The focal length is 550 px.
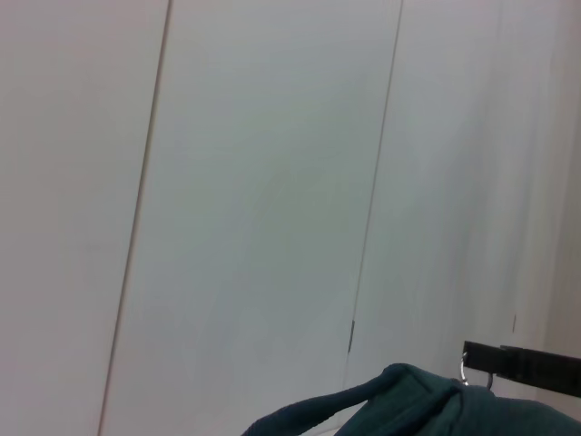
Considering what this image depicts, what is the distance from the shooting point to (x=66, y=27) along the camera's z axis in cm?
39.2

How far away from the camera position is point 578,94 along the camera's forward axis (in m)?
1.52

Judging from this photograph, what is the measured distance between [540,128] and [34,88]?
120.7 centimetres

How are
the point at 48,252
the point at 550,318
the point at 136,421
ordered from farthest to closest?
the point at 550,318 → the point at 136,421 → the point at 48,252

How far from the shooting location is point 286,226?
2.004 feet

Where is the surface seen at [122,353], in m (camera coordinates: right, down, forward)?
(-0.135, 0.111, 0.462)

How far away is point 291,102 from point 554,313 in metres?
1.29

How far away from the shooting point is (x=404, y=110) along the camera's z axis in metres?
0.79

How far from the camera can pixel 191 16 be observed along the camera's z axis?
0.48m

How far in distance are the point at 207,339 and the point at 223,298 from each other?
4.2 centimetres

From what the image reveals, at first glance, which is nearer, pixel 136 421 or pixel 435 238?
pixel 136 421

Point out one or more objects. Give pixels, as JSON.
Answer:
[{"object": "ring", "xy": [465, 366]}, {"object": "bag", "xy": [408, 403]}]

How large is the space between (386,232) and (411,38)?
0.28 m

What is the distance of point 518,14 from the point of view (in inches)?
43.29

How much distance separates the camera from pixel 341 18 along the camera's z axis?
65.0 centimetres

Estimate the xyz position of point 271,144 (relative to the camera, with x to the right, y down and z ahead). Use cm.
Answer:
(-1.3, -7.9, 57.6)

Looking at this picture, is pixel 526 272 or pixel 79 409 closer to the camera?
pixel 79 409

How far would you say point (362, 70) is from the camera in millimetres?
696
